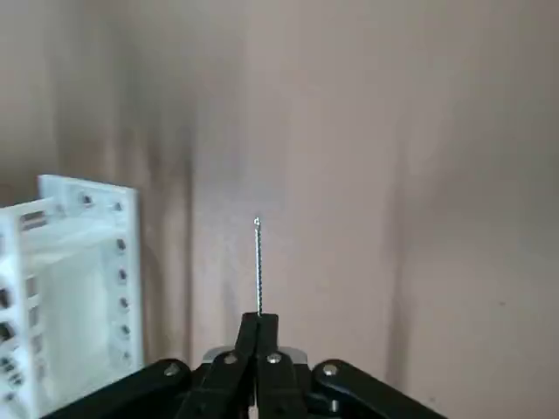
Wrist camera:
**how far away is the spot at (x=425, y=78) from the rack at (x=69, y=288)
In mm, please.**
It comes to 262 millimetres.

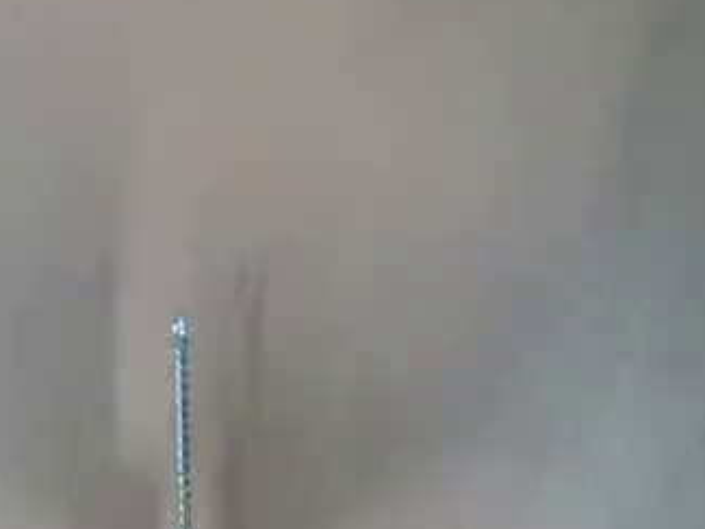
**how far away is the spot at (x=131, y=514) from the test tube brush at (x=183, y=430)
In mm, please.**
It comes to 22 millimetres.

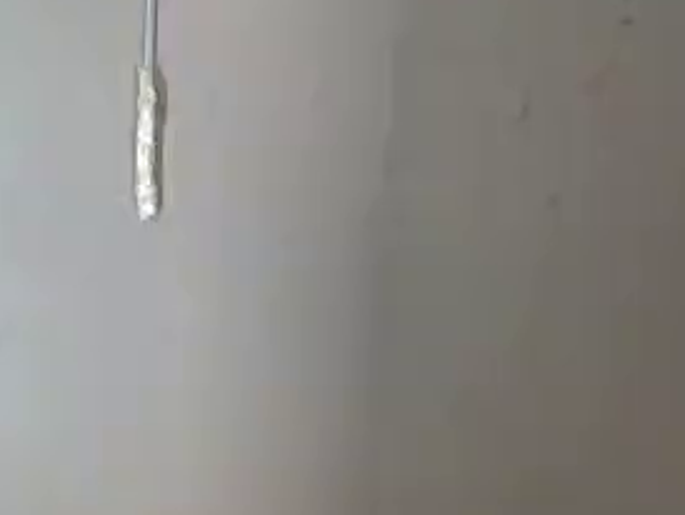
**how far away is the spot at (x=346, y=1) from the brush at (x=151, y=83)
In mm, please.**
It comes to 132 millimetres.

